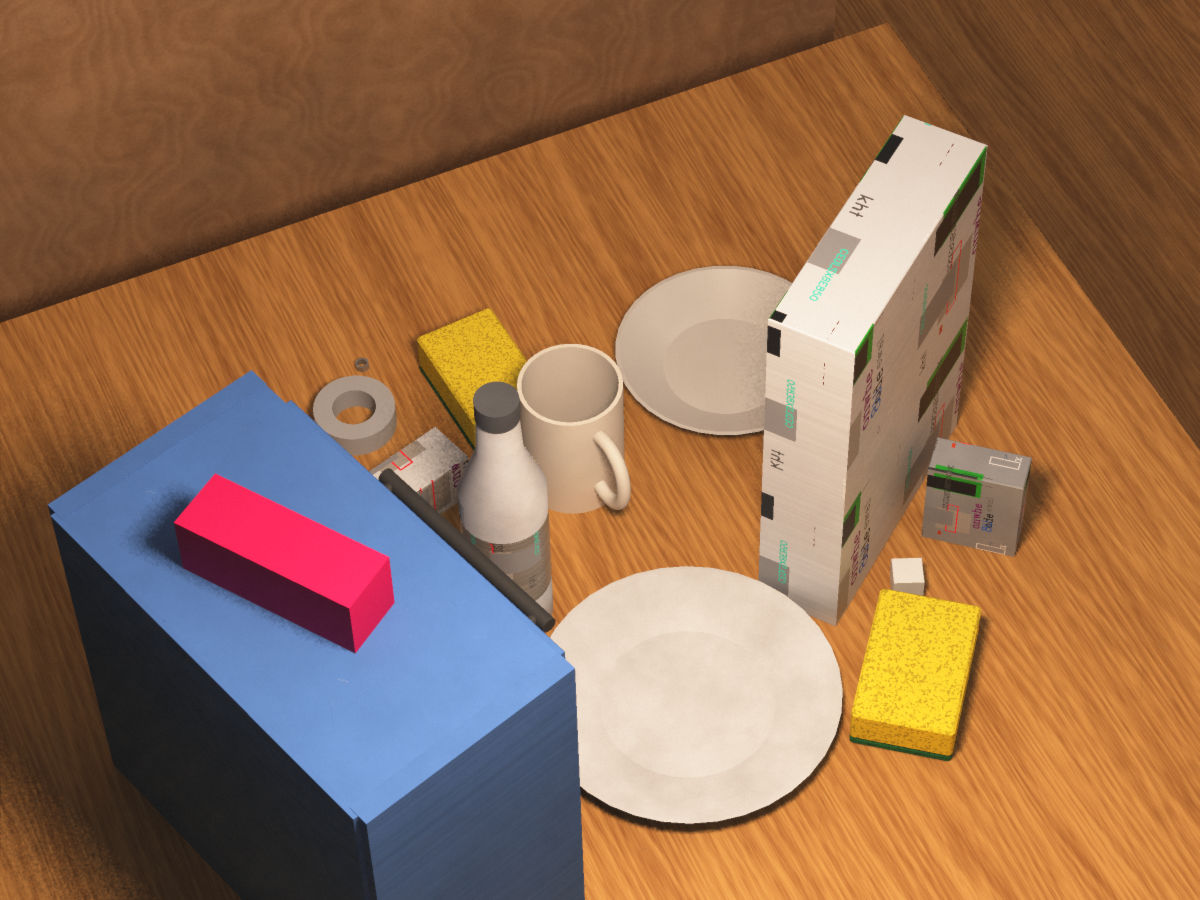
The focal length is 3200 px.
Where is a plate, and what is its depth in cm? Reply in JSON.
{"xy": [698, 693], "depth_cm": 219.0}
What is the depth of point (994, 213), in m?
2.46
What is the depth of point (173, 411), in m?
2.36
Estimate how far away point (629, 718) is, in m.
2.18
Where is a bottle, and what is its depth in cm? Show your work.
Pixel: (506, 495)
Opposite edges: (458, 502), (547, 497)
Span in the image = √((547 - 458)² + (502 - 497)²) = 89 px
Actual span ≈ 6.0 cm
Distance from the camera = focal length × actual span / span in the image = 3200 × 6.0 / 89 = 215.7 cm
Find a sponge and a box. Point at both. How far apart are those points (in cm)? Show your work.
Sponge: at (915, 674), depth ≈ 216.0 cm
Box: at (867, 366), depth ≈ 203.4 cm
Difference across the image ≈ 20.9 cm
Depth difference = 216.0 - 203.4 = 12.6 cm
Distance = √(difference across the image² + depth difference²) = √(20.9² + 12.6²) = 24.4 cm
